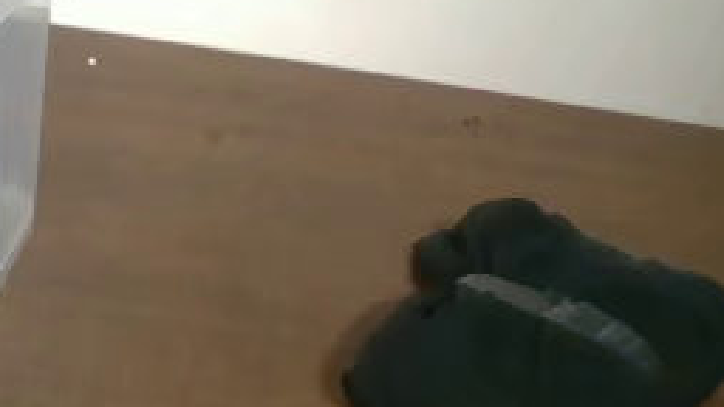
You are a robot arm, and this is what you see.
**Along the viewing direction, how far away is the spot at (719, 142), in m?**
About 0.637m.

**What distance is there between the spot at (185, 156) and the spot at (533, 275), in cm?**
About 20.1cm.

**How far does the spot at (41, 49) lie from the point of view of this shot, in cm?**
About 35.6cm.

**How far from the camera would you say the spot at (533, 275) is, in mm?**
About 391mm.

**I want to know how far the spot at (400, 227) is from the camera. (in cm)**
About 46.7cm.

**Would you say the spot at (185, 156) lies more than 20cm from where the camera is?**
Yes.

